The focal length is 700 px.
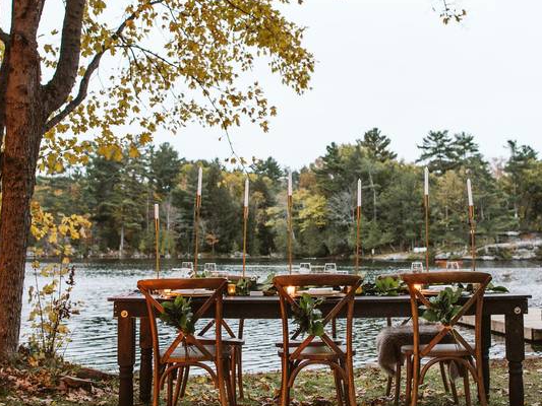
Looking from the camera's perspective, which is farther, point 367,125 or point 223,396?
point 367,125

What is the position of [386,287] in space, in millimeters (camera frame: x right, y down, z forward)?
(754, 548, 4514)

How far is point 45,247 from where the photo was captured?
133 feet

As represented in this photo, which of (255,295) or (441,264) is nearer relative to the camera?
(255,295)

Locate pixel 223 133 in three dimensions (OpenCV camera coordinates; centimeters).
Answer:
(-54, -80, 793)

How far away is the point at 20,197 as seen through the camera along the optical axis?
5.89 meters

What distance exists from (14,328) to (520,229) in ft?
167

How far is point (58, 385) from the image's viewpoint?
5.63 meters

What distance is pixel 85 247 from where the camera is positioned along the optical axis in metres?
45.9

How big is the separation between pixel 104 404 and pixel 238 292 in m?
1.34

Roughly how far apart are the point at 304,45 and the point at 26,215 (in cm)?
351

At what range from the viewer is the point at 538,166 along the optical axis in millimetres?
52960

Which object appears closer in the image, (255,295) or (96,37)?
(255,295)

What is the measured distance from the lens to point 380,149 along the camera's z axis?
49968 millimetres

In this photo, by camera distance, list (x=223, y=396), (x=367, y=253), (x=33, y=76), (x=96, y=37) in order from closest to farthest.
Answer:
(x=223, y=396), (x=33, y=76), (x=96, y=37), (x=367, y=253)

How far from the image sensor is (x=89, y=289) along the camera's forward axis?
76.8ft

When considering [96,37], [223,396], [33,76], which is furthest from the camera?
[96,37]

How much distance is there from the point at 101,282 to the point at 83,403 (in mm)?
21855

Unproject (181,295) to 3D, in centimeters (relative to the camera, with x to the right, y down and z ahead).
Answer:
(-54, 56, 434)

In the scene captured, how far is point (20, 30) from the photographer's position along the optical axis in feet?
19.2

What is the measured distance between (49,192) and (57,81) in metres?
40.8

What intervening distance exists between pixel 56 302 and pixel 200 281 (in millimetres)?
3611

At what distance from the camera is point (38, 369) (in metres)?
5.84
